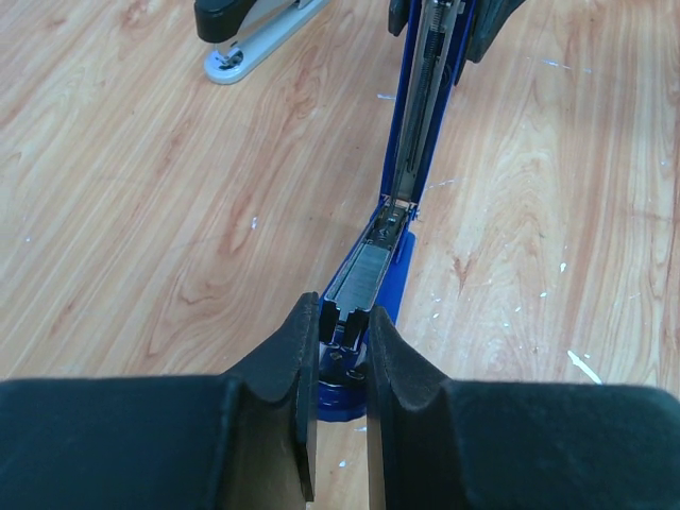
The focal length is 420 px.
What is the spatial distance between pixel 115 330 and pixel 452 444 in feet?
0.945

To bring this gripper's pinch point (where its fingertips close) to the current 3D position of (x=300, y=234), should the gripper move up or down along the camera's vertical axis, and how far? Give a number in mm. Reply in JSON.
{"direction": "up", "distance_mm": 36}

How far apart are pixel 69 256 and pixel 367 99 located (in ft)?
0.839

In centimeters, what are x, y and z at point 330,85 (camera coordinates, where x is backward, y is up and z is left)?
(-35.0, 14.6, 1.3)

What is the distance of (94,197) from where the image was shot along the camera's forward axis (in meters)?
0.310

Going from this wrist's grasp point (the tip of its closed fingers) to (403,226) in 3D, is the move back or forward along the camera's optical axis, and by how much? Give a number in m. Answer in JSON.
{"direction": "forward", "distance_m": 0.043}

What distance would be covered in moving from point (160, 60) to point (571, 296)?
383 millimetres

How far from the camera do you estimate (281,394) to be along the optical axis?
66 mm

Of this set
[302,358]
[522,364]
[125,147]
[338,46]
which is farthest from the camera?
[338,46]

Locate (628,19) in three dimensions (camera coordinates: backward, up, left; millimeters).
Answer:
(-376, 219, -259)

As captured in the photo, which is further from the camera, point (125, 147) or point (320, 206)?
point (125, 147)

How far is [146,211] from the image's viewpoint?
1.000 ft

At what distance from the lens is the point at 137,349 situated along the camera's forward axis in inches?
10.49

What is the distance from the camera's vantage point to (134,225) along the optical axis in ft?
0.986

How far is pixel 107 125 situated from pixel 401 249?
0.923ft

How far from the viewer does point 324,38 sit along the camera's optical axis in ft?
1.217

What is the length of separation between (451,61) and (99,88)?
0.325 m

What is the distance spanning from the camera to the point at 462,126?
332 millimetres

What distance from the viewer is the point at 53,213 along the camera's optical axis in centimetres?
30.5

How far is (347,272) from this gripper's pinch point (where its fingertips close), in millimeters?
17

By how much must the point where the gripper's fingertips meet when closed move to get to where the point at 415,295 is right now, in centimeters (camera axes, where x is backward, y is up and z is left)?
(-12.9, -0.6, -4.7)

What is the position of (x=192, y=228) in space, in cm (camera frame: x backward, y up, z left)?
(-29.9, 2.2, 11.1)

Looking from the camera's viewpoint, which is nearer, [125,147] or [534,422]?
[534,422]

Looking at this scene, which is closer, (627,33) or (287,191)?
(287,191)

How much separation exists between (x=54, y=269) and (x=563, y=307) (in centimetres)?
35.0

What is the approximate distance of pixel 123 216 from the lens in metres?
0.304

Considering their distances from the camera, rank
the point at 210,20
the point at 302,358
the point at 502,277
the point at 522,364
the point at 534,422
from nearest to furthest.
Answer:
the point at 534,422
the point at 302,358
the point at 522,364
the point at 502,277
the point at 210,20
